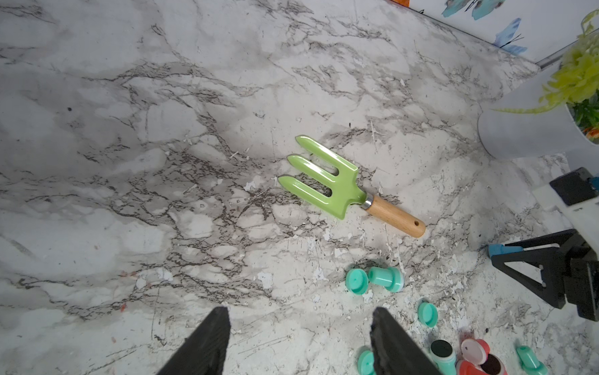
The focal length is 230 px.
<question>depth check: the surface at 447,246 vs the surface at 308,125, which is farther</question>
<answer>The surface at 447,246</answer>
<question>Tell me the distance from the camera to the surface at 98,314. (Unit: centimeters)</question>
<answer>~17.4 cm</answer>
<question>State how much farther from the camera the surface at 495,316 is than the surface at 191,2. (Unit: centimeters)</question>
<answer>~9.5 cm</answer>
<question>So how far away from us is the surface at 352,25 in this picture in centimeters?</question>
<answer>~34.5 cm</answer>
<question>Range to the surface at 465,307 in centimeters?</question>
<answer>~32.6 cm</answer>
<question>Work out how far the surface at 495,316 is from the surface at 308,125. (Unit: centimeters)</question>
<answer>~38.8 cm</answer>
